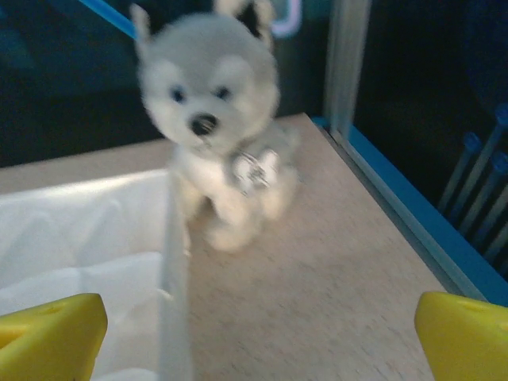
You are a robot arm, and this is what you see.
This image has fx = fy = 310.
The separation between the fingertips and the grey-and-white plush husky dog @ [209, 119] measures 0.169 metres.
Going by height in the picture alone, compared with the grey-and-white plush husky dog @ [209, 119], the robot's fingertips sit lower.
